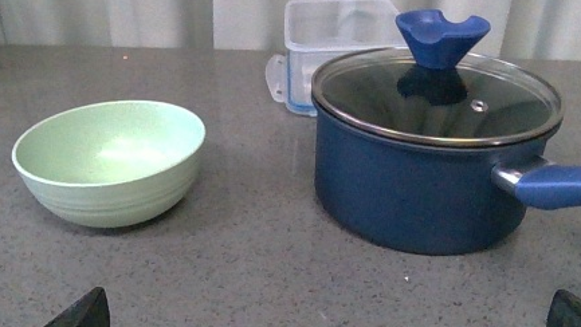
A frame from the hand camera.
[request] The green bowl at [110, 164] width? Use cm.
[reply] ~12.1 centimeters.
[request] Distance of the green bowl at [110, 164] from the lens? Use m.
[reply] ~0.429 meters.
